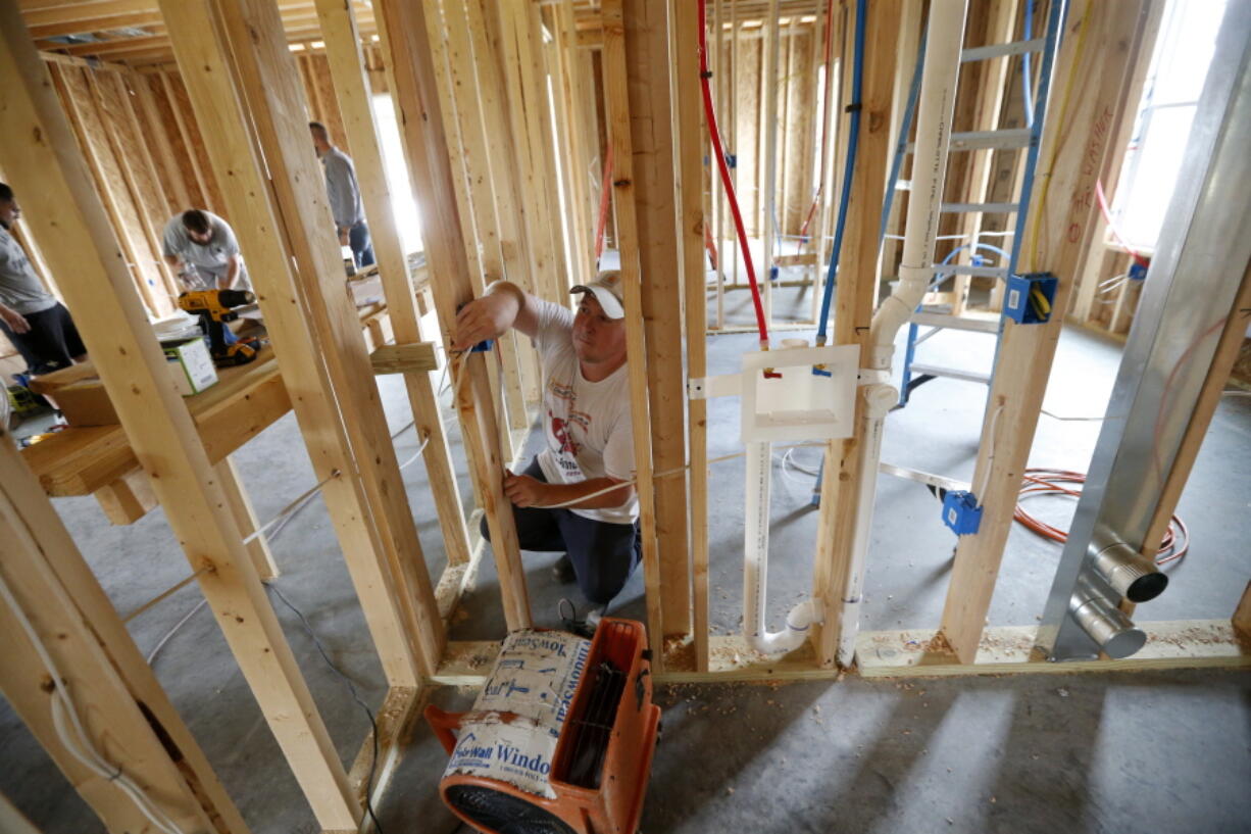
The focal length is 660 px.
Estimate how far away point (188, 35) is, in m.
1.299
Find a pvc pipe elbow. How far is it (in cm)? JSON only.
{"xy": [790, 633], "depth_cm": 200.8}
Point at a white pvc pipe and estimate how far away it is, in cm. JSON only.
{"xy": [761, 563], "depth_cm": 187.6}
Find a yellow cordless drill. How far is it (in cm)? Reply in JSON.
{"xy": [216, 321], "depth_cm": 177.6}
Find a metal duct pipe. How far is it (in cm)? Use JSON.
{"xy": [1106, 625], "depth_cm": 185.3}
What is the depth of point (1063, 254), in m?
1.519
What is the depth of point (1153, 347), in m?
1.715
